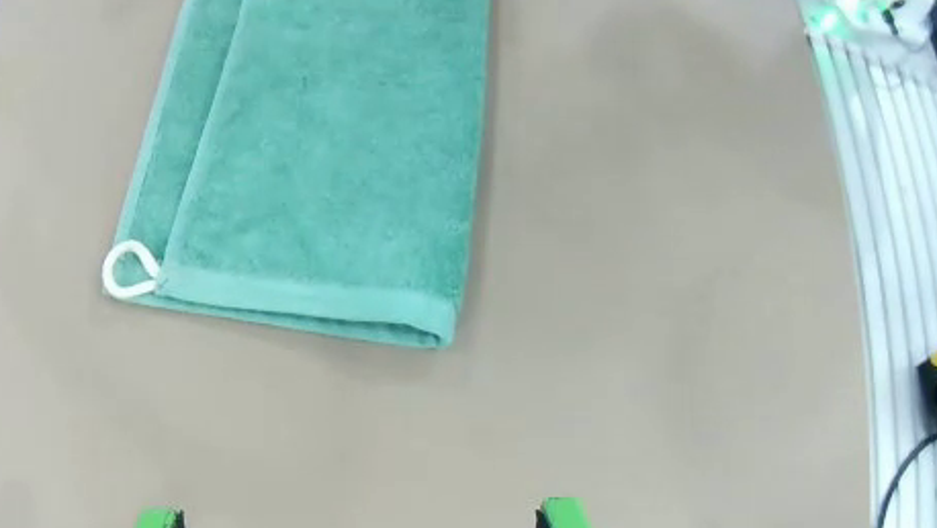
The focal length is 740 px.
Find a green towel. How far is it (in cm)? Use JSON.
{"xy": [301, 199], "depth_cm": 39.7}
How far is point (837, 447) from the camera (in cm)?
38.9
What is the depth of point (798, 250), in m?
0.42
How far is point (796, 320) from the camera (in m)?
0.41
